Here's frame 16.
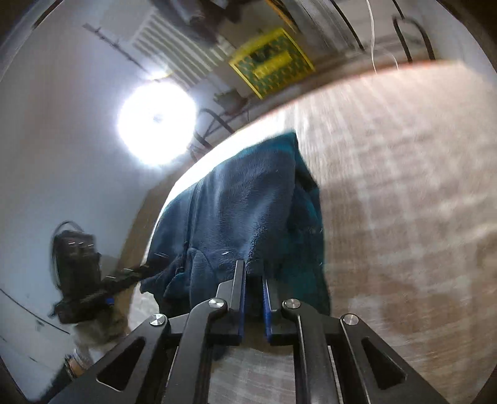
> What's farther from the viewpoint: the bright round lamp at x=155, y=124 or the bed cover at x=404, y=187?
the bright round lamp
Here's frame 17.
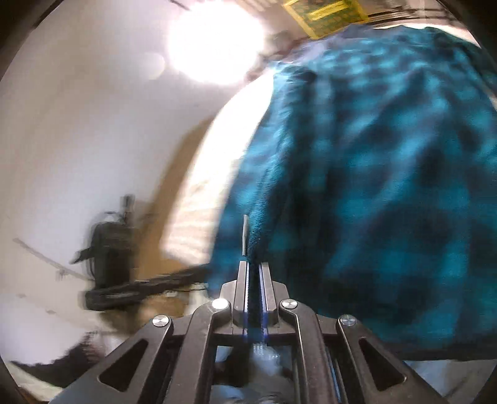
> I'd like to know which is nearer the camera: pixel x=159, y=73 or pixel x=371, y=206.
pixel x=371, y=206
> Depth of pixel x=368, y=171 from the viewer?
15.1 cm
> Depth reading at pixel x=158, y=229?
173.3 cm
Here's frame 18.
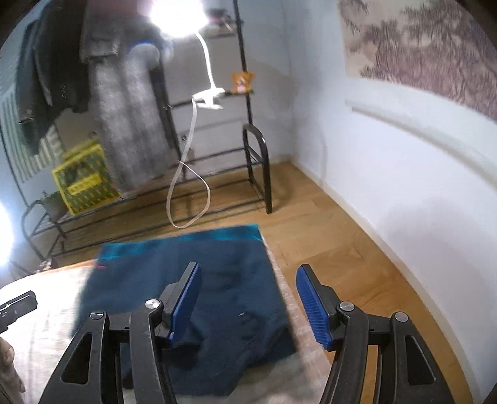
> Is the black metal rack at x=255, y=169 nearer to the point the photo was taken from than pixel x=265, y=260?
nope
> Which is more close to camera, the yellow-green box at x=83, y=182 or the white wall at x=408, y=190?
the white wall
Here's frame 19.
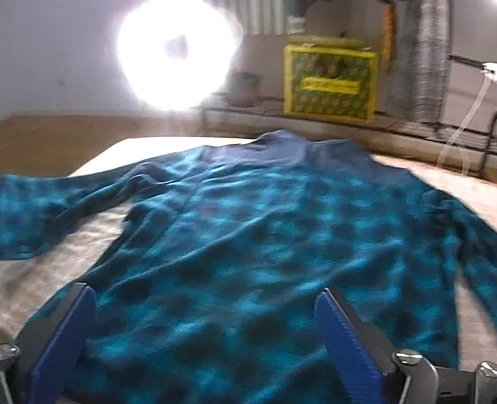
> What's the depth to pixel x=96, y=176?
61.1 cm
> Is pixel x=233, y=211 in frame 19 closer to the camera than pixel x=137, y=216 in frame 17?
yep
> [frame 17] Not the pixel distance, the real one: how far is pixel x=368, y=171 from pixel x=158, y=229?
187.2 cm
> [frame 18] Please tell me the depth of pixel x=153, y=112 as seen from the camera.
65.8 cm
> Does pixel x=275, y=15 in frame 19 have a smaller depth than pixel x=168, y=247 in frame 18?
nope
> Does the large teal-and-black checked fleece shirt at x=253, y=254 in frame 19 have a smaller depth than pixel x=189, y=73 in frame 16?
yep
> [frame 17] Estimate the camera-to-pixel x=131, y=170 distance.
209.6 cm
